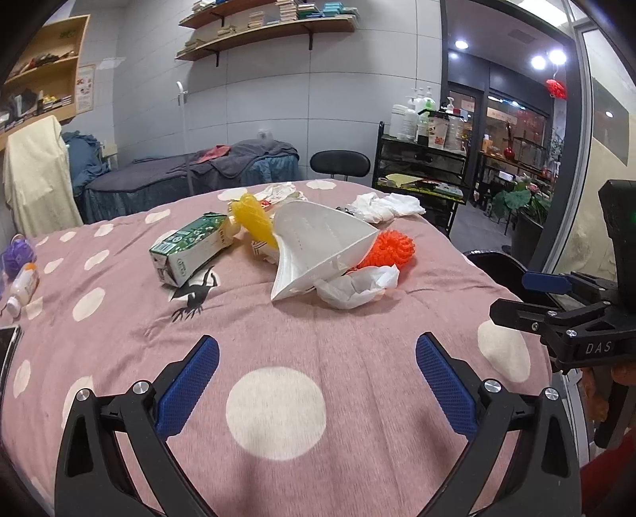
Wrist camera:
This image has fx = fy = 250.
Question: If you measured from the camera, would the white cloth seen at (x=388, y=207) or the white face mask seen at (x=318, y=247) be closer?
a: the white face mask
b: the white cloth
Answer: a

Question: Work out how far the green carton seen at (x=191, y=249) is from the camera's viewpoint.
a: 0.48m
b: 0.25m
Answer: b

Question: Along the viewing direction, how far away is point (x=318, y=149)?
a: 1.31m
b: 2.67m
Answer: a

Question: How far is the pink dotted cover seen at (x=278, y=342) from me, looking through this camera?
a: 0.04m
b: 0.07m
c: 0.19m
d: 0.11m
Answer: c

Question: Where along the depth axis is the stool seen at (x=340, y=163), counting from the camera?
a: 0.24m
b: 2.45m
c: 0.52m
d: 1.13m
Answer: d

Question: What's the camera's distance to the crumpled white plastic bag seen at (x=354, y=286)?
a: 0.24m
b: 0.40m
Answer: a

Question: 0.2m — is point (x=391, y=244) closer than that to the camera?
a: Yes
b: No
Answer: b

